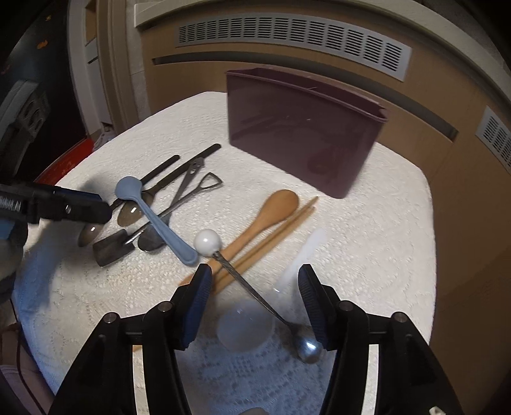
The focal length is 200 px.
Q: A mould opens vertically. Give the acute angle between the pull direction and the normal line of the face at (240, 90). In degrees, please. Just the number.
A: 89
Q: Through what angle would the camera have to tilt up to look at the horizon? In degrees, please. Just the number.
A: 49
